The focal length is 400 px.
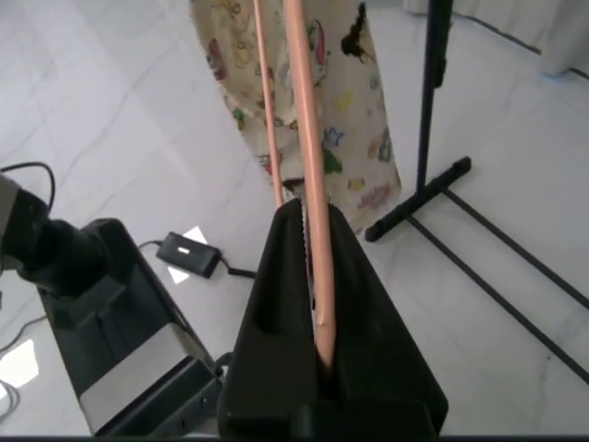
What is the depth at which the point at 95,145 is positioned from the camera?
1.648 m

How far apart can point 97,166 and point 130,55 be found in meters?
0.683

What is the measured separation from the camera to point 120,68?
187.9 cm

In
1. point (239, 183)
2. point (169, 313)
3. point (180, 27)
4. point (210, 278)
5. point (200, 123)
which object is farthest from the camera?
point (180, 27)

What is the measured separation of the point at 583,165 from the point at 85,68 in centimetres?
214.5

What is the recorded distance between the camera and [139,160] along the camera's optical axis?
1.551m

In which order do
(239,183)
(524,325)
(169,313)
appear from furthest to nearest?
(239,183) → (524,325) → (169,313)

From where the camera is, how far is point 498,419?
3.051ft

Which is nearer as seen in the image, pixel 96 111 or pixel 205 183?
pixel 205 183

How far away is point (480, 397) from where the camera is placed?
959mm

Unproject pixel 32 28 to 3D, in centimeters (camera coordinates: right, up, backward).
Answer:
(-158.9, 116.6, -228.8)

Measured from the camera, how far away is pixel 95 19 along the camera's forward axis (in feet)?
7.115

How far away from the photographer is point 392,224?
1.201m

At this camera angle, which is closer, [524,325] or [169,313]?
[169,313]

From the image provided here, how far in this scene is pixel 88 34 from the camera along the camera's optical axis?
2095 mm

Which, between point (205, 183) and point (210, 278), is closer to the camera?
point (210, 278)

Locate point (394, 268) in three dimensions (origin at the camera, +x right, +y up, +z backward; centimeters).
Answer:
(28.3, -13.6, -115.7)

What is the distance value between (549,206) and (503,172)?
0.159 meters

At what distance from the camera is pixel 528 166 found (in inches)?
48.31

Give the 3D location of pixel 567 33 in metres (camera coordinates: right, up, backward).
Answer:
(0.826, 0.568, -1.239)

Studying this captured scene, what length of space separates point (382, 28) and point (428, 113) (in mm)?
915

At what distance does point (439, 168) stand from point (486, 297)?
0.431m

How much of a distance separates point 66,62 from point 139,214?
47.33 inches
